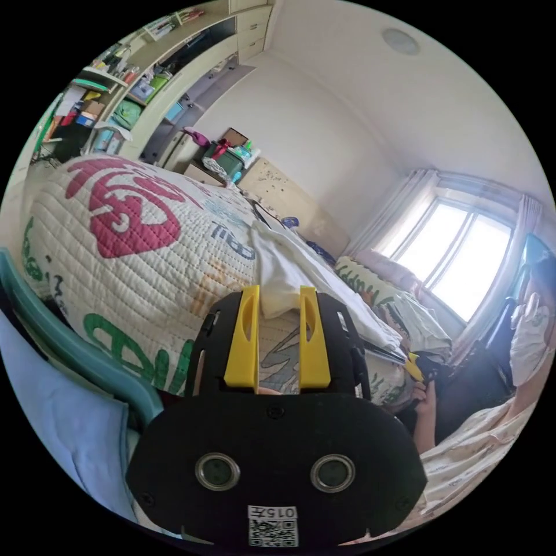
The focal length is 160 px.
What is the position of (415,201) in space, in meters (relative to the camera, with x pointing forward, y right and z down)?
(2.066, 2.377, -1.457)

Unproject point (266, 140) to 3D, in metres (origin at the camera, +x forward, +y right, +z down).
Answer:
(2.181, -0.269, -2.512)

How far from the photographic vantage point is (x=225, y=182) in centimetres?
185.4

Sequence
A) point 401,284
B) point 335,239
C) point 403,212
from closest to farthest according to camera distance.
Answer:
1. point 401,284
2. point 403,212
3. point 335,239

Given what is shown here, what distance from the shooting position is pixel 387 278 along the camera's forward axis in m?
1.581

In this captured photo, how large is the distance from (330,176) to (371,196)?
103.5cm

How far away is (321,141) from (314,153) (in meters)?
0.320

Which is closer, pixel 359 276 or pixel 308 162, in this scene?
pixel 359 276

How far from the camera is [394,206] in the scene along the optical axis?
243.8 centimetres

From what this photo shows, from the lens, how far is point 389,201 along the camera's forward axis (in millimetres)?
2583

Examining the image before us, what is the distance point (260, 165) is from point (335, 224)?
71.95 inches

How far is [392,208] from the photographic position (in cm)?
244.4

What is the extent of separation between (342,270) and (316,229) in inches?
53.96

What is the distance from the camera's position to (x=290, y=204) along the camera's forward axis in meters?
2.724

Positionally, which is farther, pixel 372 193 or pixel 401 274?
pixel 372 193

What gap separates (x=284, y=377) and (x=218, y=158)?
272.3 cm

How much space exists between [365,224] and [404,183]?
4.342 feet

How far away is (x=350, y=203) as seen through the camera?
2.919 metres

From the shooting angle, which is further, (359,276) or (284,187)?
(284,187)

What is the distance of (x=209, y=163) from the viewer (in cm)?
176.1

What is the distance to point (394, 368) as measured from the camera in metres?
0.432

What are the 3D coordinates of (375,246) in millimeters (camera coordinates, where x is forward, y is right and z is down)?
(2484, 1606, -648)

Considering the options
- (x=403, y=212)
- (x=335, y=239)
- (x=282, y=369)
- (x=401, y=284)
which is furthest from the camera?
(x=335, y=239)
